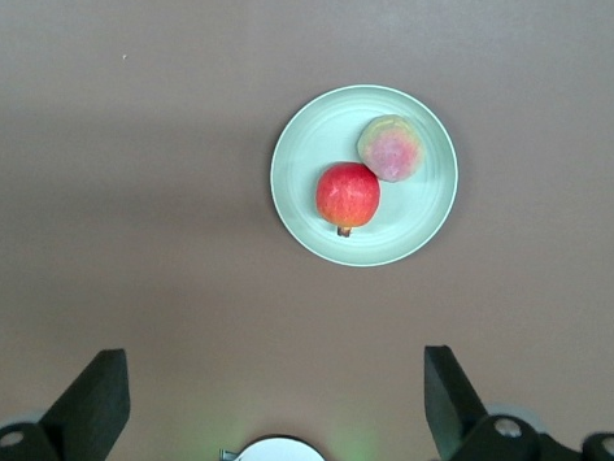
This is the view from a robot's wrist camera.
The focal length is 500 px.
the pomegranate at column 348, row 194 depth along approach from the jaw tips (cm) ... 41
lateral correction for the pomegranate at column 348, row 194 (cm) ... 6 to the right
